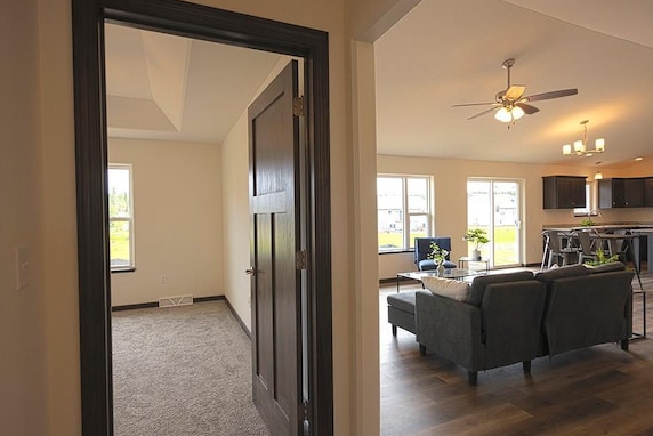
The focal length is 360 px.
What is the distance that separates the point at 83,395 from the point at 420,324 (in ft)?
9.18

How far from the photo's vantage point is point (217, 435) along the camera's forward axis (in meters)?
2.25

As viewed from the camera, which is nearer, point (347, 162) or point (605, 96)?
point (347, 162)

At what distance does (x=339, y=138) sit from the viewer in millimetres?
1755

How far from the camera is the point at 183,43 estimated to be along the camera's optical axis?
2651 millimetres

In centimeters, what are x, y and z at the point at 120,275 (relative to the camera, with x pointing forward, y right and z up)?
(517, -300, -84)

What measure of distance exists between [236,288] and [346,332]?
307 cm

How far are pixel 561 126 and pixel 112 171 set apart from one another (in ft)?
25.6

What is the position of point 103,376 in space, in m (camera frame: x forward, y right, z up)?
(1.33, -0.83, -0.59)

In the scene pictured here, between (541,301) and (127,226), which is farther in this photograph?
(127,226)

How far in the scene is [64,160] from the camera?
4.12 ft

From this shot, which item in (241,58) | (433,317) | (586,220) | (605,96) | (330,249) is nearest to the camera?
(330,249)

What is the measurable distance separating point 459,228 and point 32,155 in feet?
25.8

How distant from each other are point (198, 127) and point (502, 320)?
13.2 ft

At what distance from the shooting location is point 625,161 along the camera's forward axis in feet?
32.1

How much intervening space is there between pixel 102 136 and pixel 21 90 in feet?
1.04

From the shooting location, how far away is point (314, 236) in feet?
5.58

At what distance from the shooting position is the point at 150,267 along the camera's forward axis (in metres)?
5.34

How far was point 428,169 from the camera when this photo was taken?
762 cm

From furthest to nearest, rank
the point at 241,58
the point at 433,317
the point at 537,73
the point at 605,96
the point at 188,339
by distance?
the point at 605,96 > the point at 537,73 > the point at 188,339 > the point at 433,317 > the point at 241,58

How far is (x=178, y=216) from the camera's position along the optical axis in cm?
551

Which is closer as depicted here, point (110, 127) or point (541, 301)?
point (541, 301)

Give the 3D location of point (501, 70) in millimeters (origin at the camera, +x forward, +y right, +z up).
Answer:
(4599, 2245, 1897)
